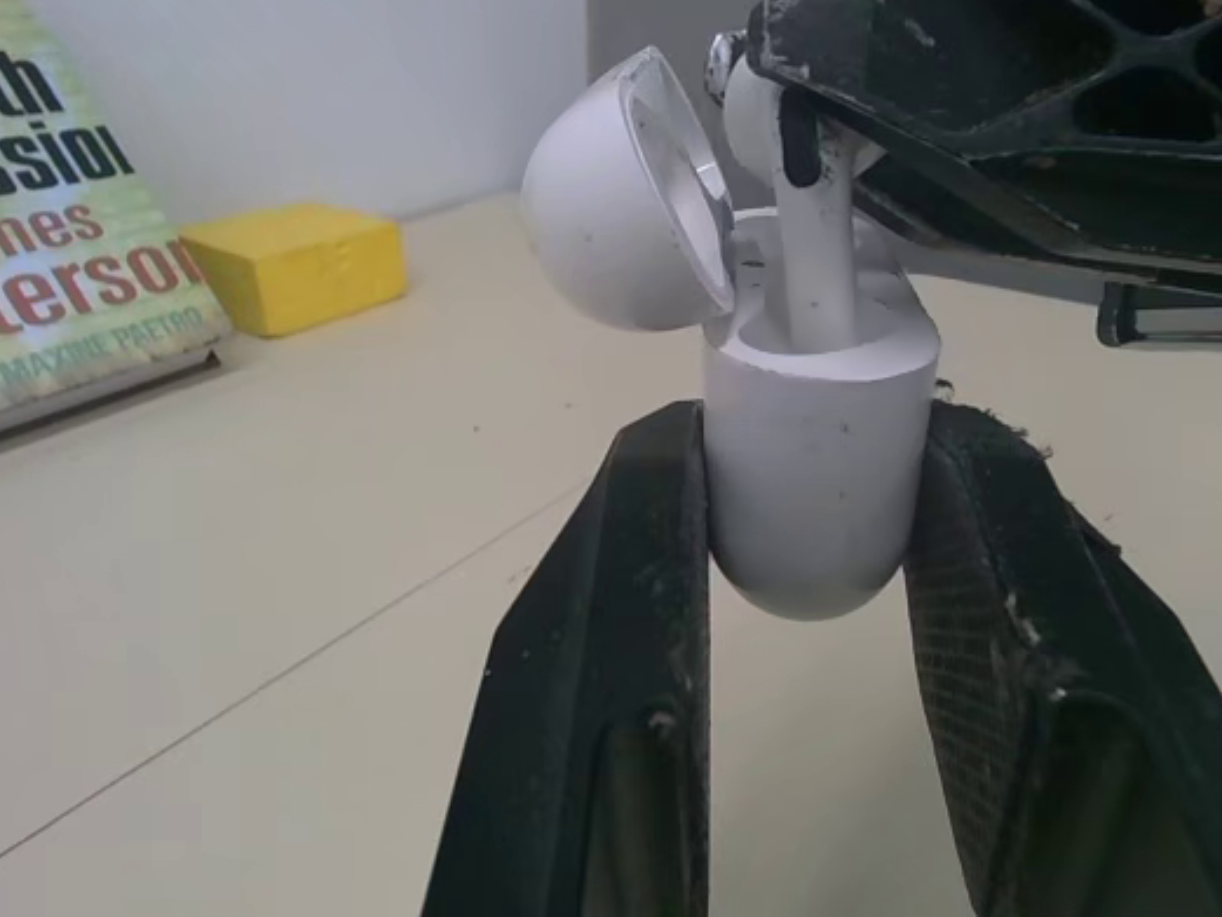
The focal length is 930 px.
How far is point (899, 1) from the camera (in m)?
0.069
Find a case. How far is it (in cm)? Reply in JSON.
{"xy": [815, 472], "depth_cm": 7.7}
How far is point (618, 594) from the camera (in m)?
0.066
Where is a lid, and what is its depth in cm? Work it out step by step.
Location: (625, 191)
Endpoints: (578, 99), (681, 328)
Size in the image = sqrt((681 - 578)^2 + (328 - 99)^2) = 251 px
Actual size ≈ 2.1 cm
Distance = focal length * actual size / size in the image = 930 * 2.1 / 251 = 7.8 cm
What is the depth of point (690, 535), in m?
0.071
